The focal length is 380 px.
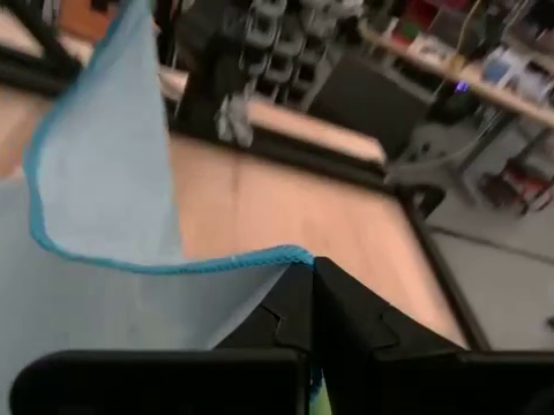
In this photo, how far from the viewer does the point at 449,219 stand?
2.564 metres

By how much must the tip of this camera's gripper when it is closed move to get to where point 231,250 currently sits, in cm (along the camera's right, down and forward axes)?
(-6.0, 2.9, 30.6)

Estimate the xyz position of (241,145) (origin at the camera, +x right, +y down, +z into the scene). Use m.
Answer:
(-0.052, -0.090, 0.548)

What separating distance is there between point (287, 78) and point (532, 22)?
2910mm

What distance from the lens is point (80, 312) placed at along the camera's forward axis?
29.1cm

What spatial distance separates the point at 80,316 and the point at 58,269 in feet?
0.157

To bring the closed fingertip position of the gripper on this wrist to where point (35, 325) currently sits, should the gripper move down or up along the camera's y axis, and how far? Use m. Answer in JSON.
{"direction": "down", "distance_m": 0.069}

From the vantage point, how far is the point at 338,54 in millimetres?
2019

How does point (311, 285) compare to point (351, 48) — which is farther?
point (351, 48)

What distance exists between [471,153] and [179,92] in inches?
116.89

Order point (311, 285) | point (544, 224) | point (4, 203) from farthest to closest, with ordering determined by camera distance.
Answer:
1. point (544, 224)
2. point (4, 203)
3. point (311, 285)

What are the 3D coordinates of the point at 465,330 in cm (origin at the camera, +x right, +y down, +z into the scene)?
(23.9, 15.6, 47.3)

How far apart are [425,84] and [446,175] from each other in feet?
3.349

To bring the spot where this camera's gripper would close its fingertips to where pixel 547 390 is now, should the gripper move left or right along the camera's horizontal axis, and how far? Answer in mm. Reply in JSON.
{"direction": "right", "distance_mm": 17}

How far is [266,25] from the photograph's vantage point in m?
2.003

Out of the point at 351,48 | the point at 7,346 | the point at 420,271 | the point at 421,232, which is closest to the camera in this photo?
the point at 7,346

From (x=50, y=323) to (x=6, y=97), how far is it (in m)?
0.310

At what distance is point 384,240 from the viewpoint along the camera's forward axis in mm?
552

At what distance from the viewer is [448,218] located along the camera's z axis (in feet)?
8.434

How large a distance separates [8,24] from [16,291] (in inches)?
17.28

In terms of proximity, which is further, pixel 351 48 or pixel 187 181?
pixel 351 48

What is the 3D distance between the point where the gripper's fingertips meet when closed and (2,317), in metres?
0.273

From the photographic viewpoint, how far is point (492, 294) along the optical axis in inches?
84.39

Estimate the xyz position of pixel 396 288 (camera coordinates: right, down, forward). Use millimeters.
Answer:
(155, 106, 487)

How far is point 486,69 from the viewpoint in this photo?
2444 millimetres

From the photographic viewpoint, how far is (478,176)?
123.92 inches
